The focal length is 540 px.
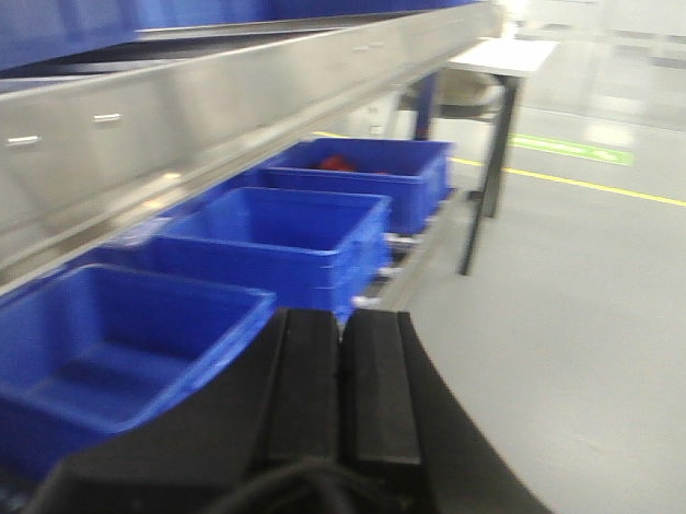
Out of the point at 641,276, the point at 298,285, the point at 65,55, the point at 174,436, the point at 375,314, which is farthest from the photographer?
the point at 641,276

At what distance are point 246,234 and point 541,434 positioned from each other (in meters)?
0.995

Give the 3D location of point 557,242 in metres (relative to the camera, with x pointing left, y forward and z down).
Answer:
(-1.004, 2.561, -0.072)

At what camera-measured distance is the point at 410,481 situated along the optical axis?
0.250ft

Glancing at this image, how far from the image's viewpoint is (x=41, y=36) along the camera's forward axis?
1.840 feet

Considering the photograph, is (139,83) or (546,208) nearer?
(139,83)

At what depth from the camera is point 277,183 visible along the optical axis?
1.420 meters

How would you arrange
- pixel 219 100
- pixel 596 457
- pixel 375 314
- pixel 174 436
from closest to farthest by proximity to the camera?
pixel 174 436 < pixel 375 314 < pixel 219 100 < pixel 596 457

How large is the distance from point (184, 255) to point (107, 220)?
2.434 ft

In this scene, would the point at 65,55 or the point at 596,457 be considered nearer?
the point at 65,55

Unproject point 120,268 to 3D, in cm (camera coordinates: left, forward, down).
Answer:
(42.3, 102.4, 2.1)

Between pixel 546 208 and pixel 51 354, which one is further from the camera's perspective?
pixel 546 208

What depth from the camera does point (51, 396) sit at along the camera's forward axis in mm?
976

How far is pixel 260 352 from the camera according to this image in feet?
0.331

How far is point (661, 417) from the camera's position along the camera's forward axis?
5.393ft

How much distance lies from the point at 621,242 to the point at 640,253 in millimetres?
116

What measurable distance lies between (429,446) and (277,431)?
2.2 centimetres

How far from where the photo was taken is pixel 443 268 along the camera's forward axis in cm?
226.1

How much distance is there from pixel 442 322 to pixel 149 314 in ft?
3.937

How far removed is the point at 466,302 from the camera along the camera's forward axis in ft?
6.848

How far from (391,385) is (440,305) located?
199.2 cm

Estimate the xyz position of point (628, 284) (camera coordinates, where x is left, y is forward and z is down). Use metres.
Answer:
(-1.164, 2.251, 0.112)

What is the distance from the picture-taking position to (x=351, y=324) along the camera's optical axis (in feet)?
0.379
